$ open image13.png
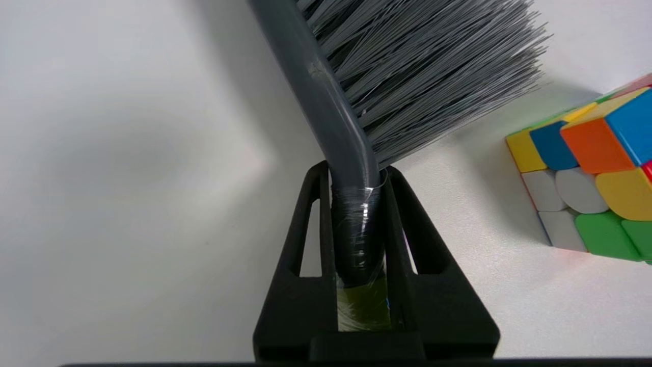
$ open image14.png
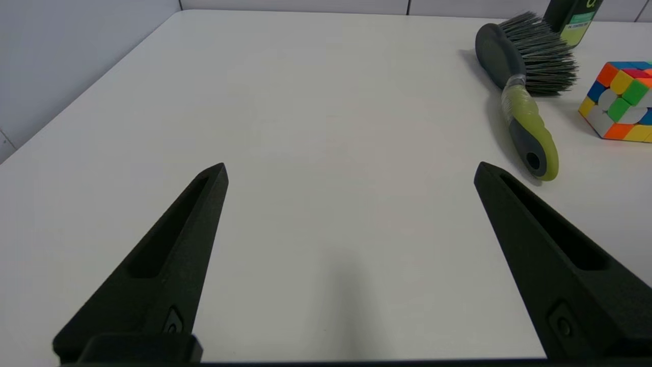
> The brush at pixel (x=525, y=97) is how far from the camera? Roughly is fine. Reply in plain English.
Along the camera's viewing axis, the brush at pixel (x=525, y=97) is 0.31 m out.
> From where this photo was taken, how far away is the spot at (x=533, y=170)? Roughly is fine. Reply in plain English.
From the viewpoint of this photo, the spot at (x=533, y=170) is 0.27 m away.
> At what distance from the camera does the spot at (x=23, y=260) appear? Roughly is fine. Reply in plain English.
Along the camera's viewing axis, the spot at (x=23, y=260) is 0.21 m out.
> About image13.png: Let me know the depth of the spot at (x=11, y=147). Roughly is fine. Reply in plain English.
The spot at (x=11, y=147) lies at roughly 0.15 m from the camera.
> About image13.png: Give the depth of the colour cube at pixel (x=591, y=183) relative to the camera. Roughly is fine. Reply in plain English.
Relative to the camera, the colour cube at pixel (x=591, y=183) sits at a depth of 0.12 m.
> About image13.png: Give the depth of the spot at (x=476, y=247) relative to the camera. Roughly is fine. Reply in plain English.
The spot at (x=476, y=247) sits 0.15 m from the camera.
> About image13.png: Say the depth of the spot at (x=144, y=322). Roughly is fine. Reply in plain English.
Along the camera's viewing axis, the spot at (x=144, y=322) is 0.15 m out.
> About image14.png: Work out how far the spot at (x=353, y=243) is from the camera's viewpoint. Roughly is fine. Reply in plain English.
The depth of the spot at (x=353, y=243) is 0.22 m.
